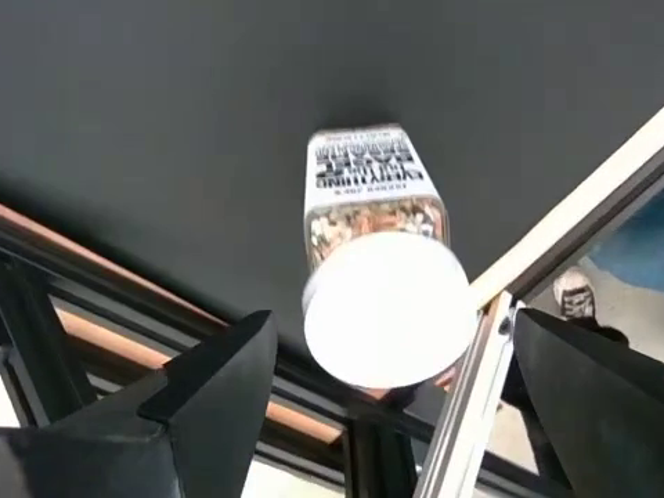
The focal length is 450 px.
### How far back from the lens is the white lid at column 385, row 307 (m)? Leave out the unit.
0.114

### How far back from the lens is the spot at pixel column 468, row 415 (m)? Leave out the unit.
0.226

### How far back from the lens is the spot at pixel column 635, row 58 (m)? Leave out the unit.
0.181

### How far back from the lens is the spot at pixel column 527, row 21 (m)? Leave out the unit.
0.173

